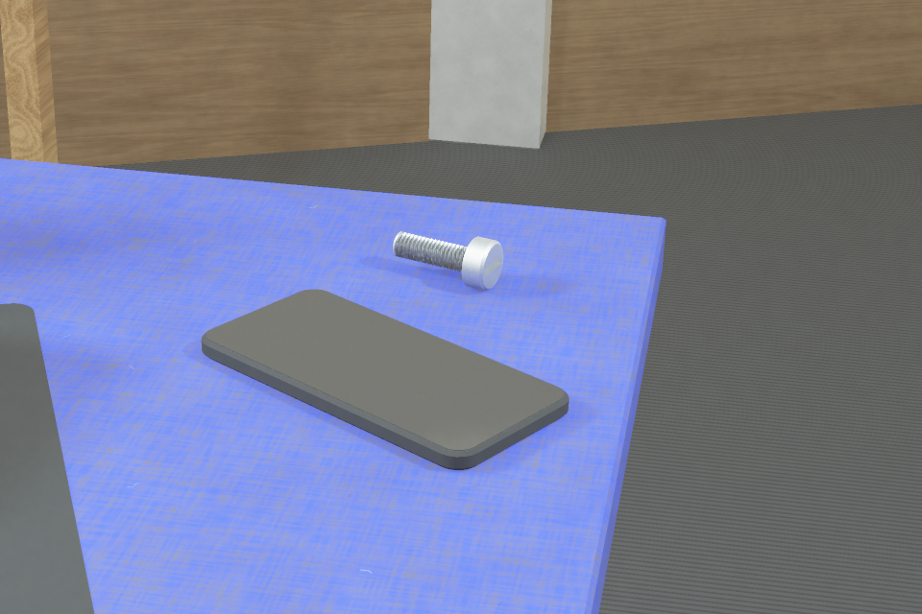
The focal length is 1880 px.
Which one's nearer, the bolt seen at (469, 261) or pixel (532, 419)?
Pixel (532, 419).
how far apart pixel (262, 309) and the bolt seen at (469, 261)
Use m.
0.095 metres.
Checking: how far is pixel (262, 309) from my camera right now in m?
0.791 metres.
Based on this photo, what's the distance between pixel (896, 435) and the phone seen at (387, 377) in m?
1.903 metres.
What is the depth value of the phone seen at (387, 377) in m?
0.738 metres.
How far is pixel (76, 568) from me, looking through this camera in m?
0.626 metres.
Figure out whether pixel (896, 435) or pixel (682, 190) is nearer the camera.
Pixel (896, 435).
